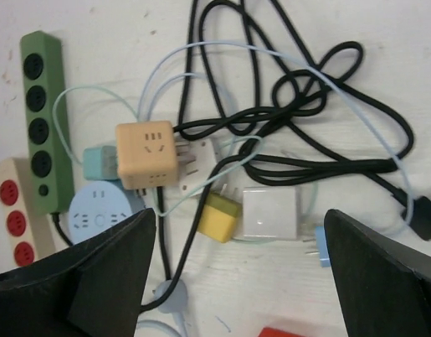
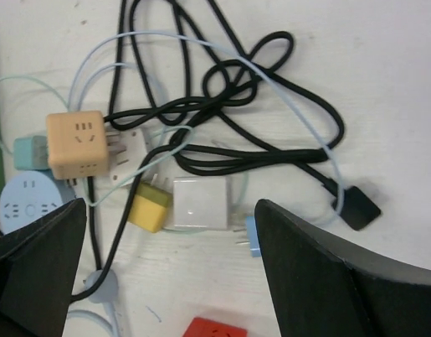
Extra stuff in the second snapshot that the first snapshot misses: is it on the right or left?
right
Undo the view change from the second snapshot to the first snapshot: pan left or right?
right
